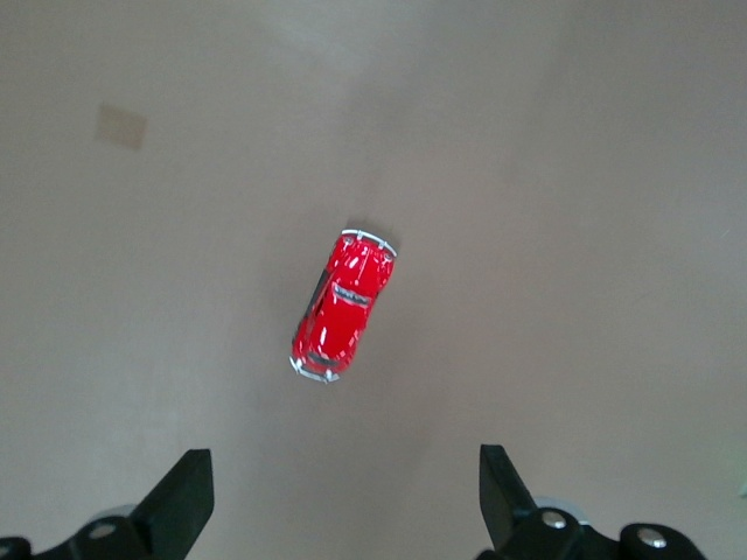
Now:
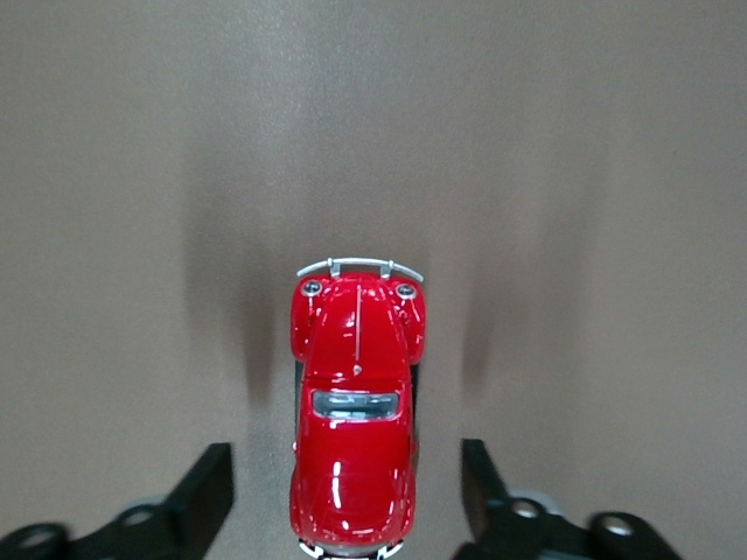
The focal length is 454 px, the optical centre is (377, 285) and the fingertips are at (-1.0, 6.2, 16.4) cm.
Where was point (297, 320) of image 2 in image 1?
[338, 251]
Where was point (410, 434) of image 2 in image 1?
[367, 318]
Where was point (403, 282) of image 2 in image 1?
[387, 253]
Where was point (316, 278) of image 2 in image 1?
[351, 236]
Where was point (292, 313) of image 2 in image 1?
[336, 248]
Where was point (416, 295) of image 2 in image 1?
[391, 261]
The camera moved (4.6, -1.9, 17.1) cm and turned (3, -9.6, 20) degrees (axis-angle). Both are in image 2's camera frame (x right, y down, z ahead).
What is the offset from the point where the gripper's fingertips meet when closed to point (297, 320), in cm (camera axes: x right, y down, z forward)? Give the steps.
Match in image 1: (338, 251)
Lens distortion: small
With the camera's turn undone = (338, 251) rotated by (-3, 9.6, -20) degrees = (408, 277)
Disparity in x = 408 - 297 = 111 px
Pixels from centre = 408 - 377 = 31 px
Depth = (focal length * move right - pixels from centre * move ahead) / disparity = (454 * 4.6 - 31 * 17.1) / 111 = (2088.4 - 530.1) / 111 = 1558.3 / 111 = 14.0 cm
Right of the camera = (x - centre x) * depth / focal length = (297 - 377) * 14.0 / 454 = -2.5 cm
Down from the camera = (y - centre y) * depth / focal length = (320 - 285) * 14.0 / 454 = 1.1 cm
From the fingertips = (right, down, depth) - fingertips = (-2.5, 1.1, 14.0) - (-1.0, 6.2, 16.4) = (-1.5, -5.1, -2.4) cm
Between the fingers? no
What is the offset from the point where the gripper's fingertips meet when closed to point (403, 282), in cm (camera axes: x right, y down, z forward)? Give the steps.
Match in image 1: (387, 253)
Lens distortion: small
With the camera's turn undone = (387, 253) rotated by (-3, 9.6, -20) degrees = (455, 261)
Disparity in x = 455 - 403 = 52 px
Pixels from centre = 455 - 377 = 78 px
Depth = (focal length * move right - pixels from centre * move ahead) / disparity = (454 * 4.6 - 78 * 17.1) / 52 = (2088.4 - 1333.8) / 52 = 754.6 / 52 = 14.5 cm
Right of the camera = (x - centre x) * depth / focal length = (403 - 377) * 14.5 / 454 = 0.8 cm
Down from the camera = (y - centre y) * depth / focal length = (282 - 285) * 14.5 / 454 = -0.1 cm
From the fingertips = (right, down, depth) - fingertips = (0.8, -0.1, 14.5) - (-1.0, 6.2, 16.4) = (1.8, -6.3, -1.9) cm
Between the fingers? no
